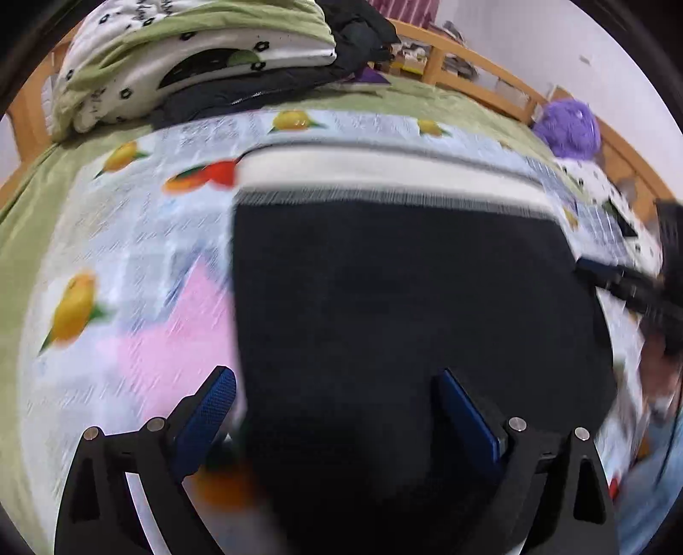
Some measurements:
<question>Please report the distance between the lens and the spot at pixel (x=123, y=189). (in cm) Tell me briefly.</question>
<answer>19.1 cm or so.</answer>
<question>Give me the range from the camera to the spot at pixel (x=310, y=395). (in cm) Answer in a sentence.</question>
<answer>I'd estimate 10.7 cm.</answer>
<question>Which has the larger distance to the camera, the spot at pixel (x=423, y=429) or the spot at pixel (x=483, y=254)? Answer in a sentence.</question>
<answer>The spot at pixel (x=483, y=254) is further away.</answer>
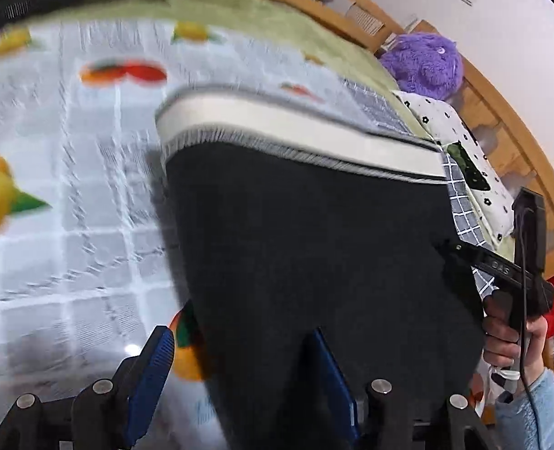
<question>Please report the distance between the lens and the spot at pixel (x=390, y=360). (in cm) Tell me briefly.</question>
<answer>16.0 cm or so.</answer>
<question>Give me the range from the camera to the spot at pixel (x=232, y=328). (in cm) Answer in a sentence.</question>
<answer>I'd estimate 11.5 cm.</answer>
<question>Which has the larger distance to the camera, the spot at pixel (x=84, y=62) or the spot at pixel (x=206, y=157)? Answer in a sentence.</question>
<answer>The spot at pixel (x=84, y=62) is further away.</answer>
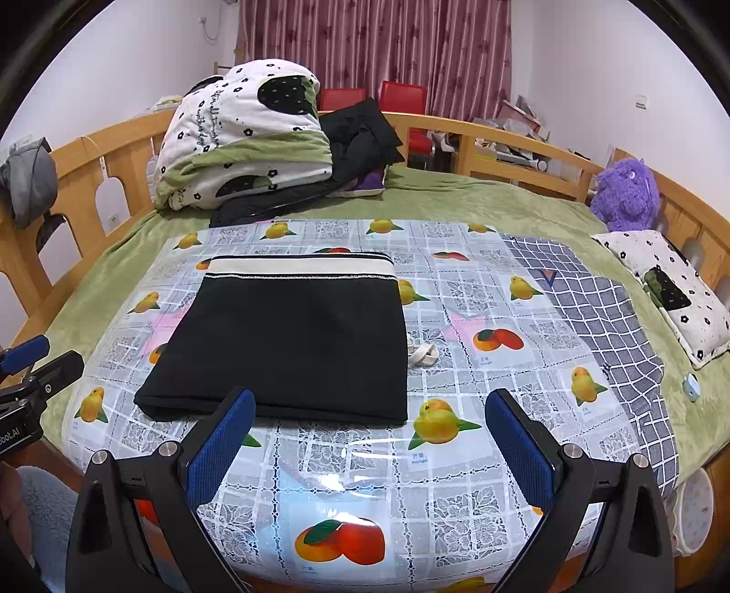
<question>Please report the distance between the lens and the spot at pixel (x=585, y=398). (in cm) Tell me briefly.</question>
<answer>30.1 cm or so.</answer>
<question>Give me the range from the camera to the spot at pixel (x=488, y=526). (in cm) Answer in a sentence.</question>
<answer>I'd estimate 20.0 cm.</answer>
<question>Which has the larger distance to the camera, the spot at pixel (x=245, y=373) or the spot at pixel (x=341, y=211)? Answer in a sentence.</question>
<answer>The spot at pixel (x=341, y=211) is further away.</answer>
